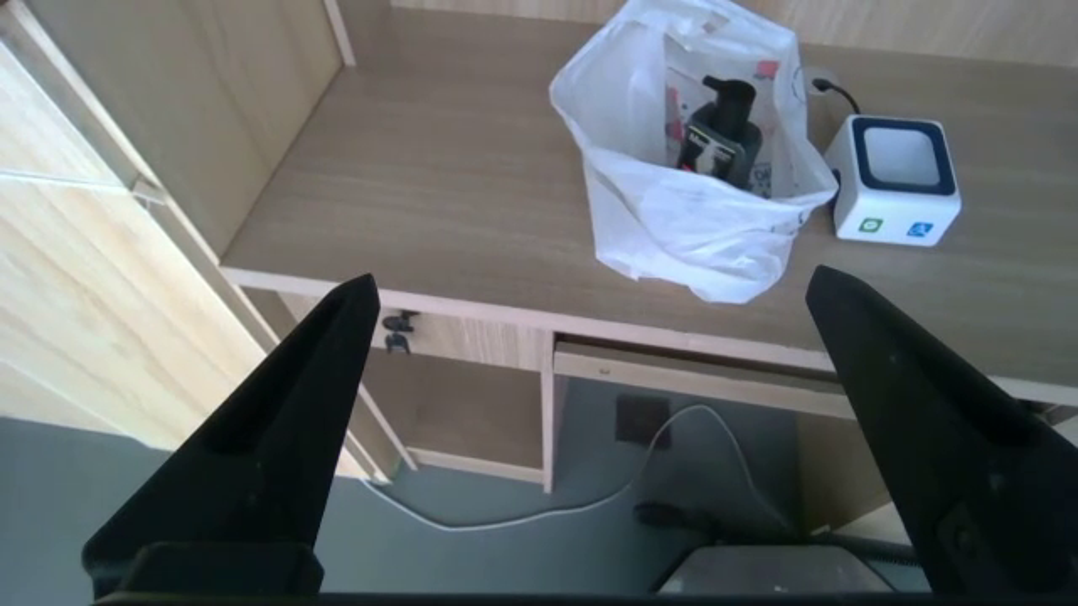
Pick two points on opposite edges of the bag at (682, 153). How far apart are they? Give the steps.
Real size ≈ 21.8 cm
Edges: (586, 180), (805, 119)
Size in the image = √((805 - 586)² + (180 - 119)²) = 227 px
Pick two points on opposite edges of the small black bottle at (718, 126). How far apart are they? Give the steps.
Real size ≈ 6.1 cm
Edges: (691, 118), (760, 140)
Size in the image = √((760 - 691)² + (140 - 118)²) = 72 px
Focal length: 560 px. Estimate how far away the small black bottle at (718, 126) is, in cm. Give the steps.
Distance from the camera = focal length × real size / size in the image = 560 × 6.1 / 72 = 47.4 cm
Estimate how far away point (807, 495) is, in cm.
103.8
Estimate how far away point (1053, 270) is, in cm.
52.2
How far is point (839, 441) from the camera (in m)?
0.966
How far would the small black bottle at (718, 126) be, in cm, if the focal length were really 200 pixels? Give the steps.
Distance from the camera = focal length × real size / size in the image = 200 × 6.1 / 72 = 16.9 cm
